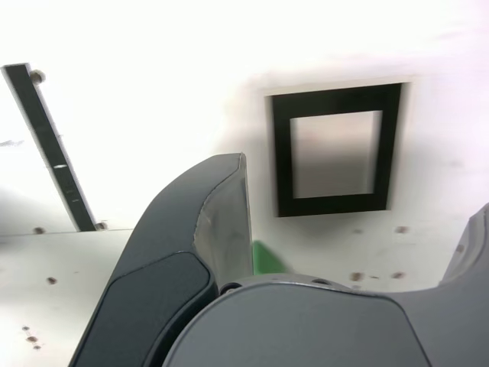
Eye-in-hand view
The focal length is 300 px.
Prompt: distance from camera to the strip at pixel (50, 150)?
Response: Approximately 245 millimetres.

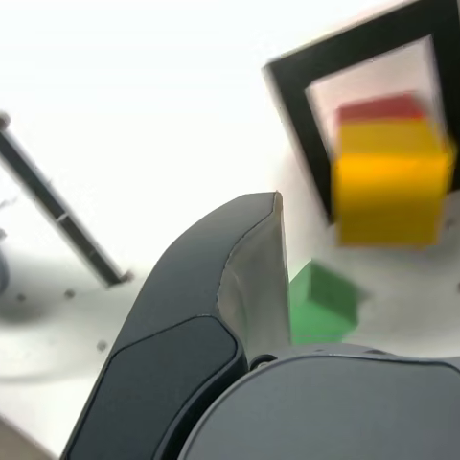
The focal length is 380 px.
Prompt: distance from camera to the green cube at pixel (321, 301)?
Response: Approximately 237 millimetres.

